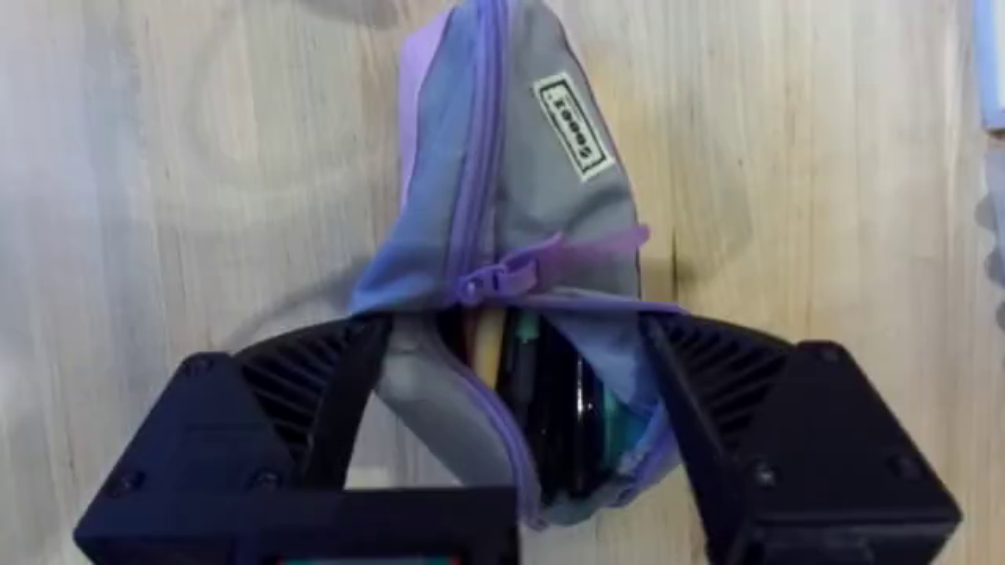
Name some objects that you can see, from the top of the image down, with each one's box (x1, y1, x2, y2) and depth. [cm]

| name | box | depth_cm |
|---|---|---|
| yellow pencil | [471, 308, 506, 389] | 18.0 |
| black pen | [565, 355, 608, 499] | 19.2 |

